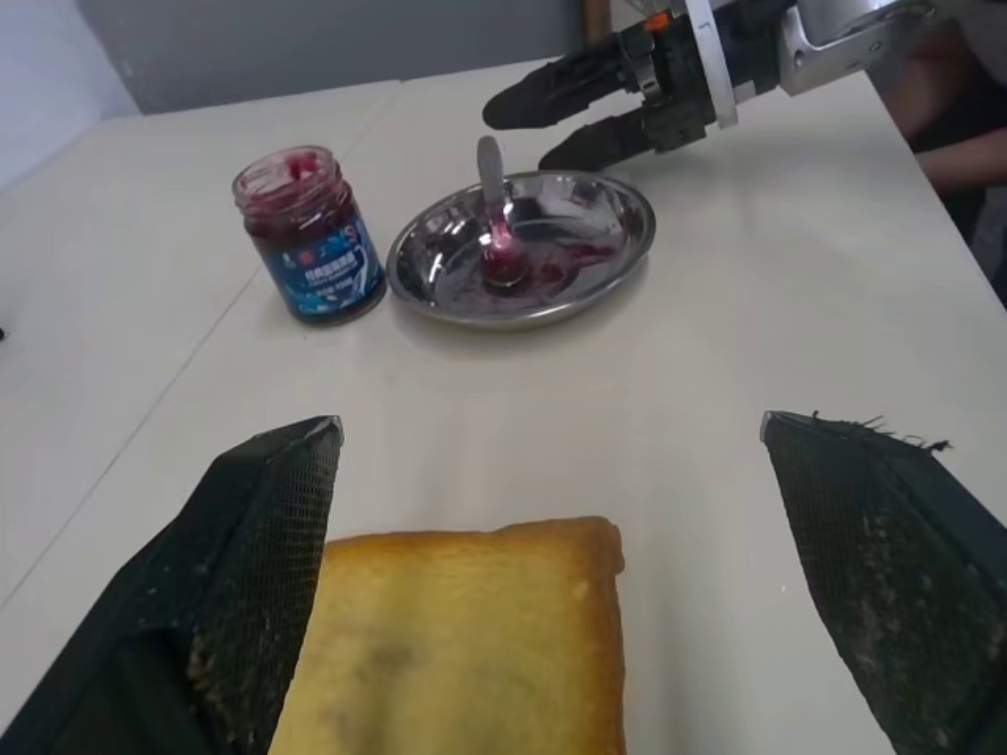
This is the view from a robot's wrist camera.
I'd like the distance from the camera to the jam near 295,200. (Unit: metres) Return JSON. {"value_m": 0.287}
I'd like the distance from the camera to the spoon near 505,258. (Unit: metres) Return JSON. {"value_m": 0.328}
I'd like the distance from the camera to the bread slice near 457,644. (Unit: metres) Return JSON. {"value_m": 0.174}
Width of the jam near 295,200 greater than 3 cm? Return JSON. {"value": true}
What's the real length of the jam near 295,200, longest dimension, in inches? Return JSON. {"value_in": 3.6}
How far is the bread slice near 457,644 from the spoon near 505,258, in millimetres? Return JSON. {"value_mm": 208}
